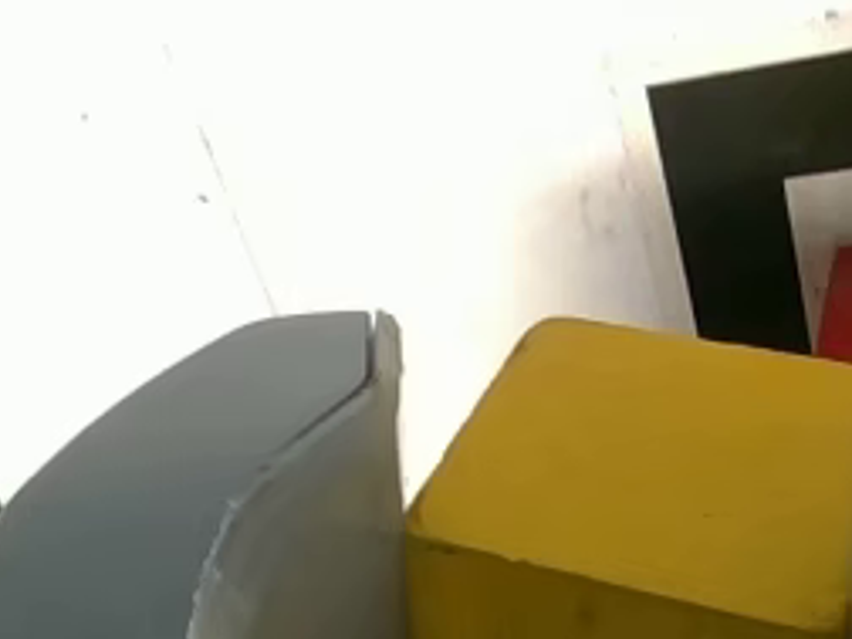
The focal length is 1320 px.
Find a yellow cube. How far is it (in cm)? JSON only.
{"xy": [650, 579], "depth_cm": 10.9}
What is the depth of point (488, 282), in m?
0.23
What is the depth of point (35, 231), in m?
0.26
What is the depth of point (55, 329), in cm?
27.3
